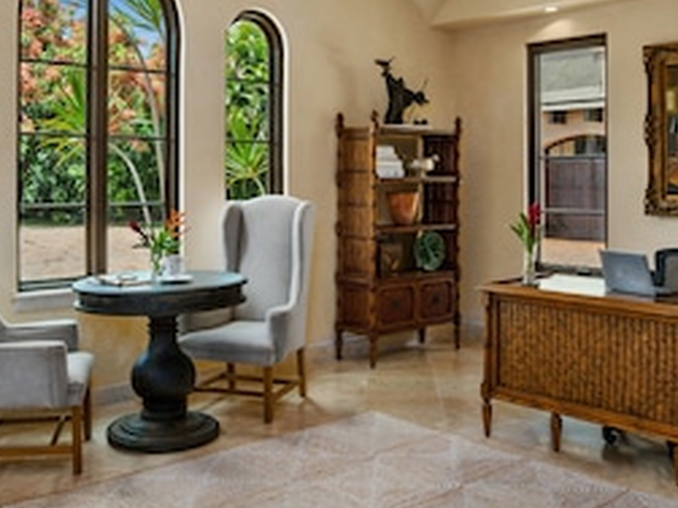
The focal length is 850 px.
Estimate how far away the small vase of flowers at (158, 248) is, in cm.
424.6
